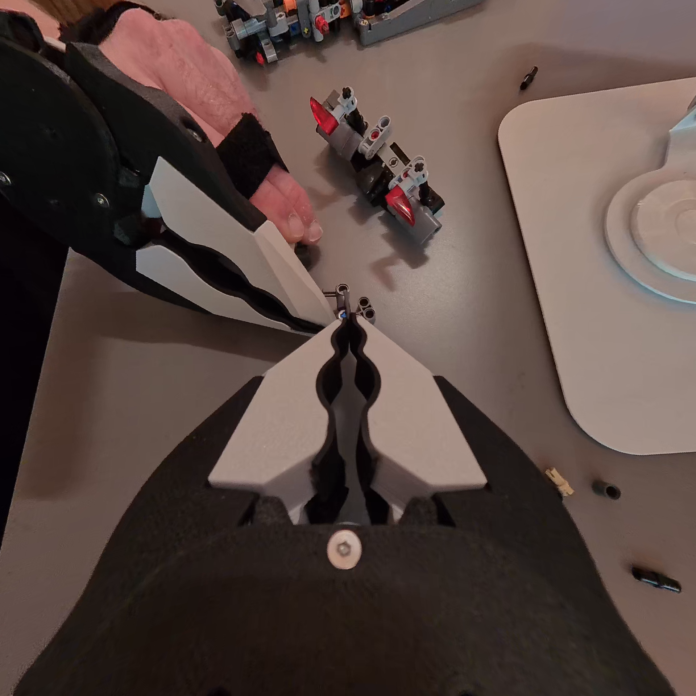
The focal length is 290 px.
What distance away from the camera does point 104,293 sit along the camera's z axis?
0.194 m

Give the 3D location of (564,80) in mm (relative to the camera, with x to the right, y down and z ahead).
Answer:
(152, -187, 204)

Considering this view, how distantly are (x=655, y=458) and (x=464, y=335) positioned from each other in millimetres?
107

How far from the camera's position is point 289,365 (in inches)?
3.87

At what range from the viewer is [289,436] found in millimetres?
74

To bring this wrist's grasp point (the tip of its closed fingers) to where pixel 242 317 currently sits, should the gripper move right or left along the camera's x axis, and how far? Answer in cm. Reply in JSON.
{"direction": "left", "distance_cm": 5.6}

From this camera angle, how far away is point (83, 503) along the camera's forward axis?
161 mm

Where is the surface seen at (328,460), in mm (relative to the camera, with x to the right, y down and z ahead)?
(-5, 29, 74)

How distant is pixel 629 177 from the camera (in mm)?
178

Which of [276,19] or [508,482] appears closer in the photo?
[508,482]

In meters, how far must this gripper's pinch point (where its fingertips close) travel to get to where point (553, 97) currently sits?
0.218

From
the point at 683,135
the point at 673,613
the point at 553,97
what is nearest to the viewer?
the point at 673,613

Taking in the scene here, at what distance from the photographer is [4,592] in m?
0.153

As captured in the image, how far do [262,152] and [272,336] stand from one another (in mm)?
94

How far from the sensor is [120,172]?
0.112m

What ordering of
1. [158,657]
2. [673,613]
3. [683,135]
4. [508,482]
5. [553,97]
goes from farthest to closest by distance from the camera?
1. [553,97]
2. [683,135]
3. [673,613]
4. [508,482]
5. [158,657]

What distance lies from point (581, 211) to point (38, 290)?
1.329ft

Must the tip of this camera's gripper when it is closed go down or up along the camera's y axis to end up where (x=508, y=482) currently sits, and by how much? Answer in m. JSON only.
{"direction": "down", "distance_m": 0.044}

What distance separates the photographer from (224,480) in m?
0.064

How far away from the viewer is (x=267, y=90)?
22.6cm

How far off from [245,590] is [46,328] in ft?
0.981

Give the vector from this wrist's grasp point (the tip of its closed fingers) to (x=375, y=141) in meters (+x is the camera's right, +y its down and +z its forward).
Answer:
(0.016, -0.106, 0.019)

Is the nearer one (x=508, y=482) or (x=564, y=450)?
(x=508, y=482)

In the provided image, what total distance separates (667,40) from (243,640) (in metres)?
0.386

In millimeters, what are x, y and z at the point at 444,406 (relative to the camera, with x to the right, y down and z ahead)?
(28, 17, 83)

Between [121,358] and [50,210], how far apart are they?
87 millimetres

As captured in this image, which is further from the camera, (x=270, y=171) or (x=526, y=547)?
(x=270, y=171)
